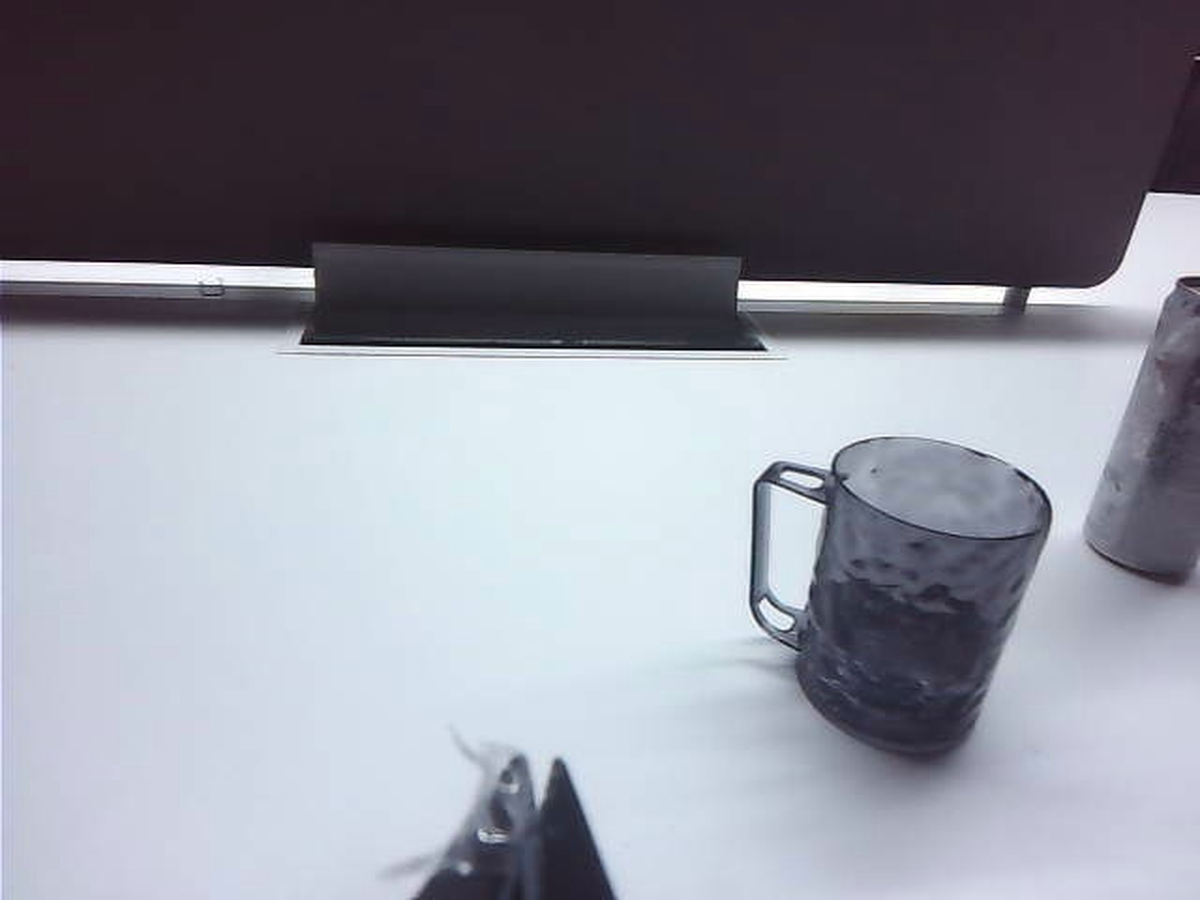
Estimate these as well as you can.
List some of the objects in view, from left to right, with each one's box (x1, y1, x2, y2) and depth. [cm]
black monitor: [0, 0, 1200, 287], 76.5 cm
gray plastic mug: [750, 437, 1052, 754], 28.4 cm

